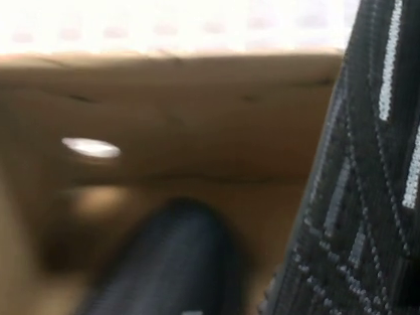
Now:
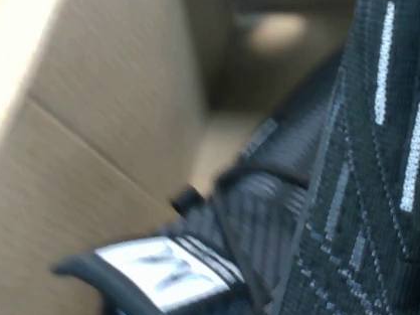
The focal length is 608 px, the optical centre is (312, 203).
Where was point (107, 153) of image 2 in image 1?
out of view
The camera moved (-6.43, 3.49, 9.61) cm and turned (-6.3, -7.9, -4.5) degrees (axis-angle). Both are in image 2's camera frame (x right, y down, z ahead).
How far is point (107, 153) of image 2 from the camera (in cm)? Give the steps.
In image 1: out of view, so can't triangulate
Depth by eye ~ 24.0 cm
